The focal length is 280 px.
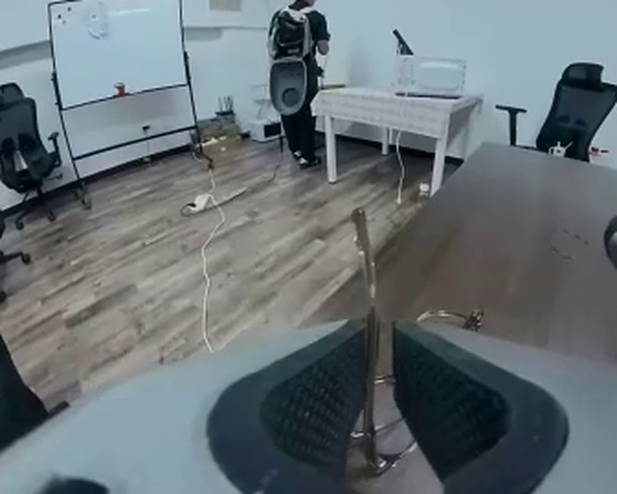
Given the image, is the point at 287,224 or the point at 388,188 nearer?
the point at 287,224

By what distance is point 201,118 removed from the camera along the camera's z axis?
10.597ft

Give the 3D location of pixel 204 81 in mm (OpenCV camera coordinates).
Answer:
(-1364, -1935, 3029)

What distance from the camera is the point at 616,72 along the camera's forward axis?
0.976 meters

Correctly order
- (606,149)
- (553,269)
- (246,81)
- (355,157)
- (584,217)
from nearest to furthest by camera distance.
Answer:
(553,269) → (584,217) → (606,149) → (355,157) → (246,81)

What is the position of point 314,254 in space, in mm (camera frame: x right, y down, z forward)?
(34, 41, 1549)

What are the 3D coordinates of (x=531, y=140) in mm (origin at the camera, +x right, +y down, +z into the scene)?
(1888, -852, 1749)

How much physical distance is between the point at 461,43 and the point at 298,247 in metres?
2.209

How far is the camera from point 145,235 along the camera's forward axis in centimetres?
182.4

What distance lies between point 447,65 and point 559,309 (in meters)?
1.658

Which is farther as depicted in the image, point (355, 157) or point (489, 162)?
point (355, 157)

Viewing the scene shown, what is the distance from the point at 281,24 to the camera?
1.823 meters

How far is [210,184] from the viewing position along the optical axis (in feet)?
7.972

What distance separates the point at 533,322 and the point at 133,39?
313.3cm

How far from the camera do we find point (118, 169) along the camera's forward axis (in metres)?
2.913

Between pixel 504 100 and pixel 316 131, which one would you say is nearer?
pixel 504 100

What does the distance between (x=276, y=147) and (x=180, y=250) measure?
1954mm

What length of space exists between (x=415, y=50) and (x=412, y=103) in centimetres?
123.2

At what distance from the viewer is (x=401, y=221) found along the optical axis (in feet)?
5.643

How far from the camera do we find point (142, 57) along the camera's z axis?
82.07 inches

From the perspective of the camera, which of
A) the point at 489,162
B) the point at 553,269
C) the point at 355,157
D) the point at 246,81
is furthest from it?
the point at 246,81

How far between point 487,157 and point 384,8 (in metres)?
2.621

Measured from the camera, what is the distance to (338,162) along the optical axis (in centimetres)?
267.2
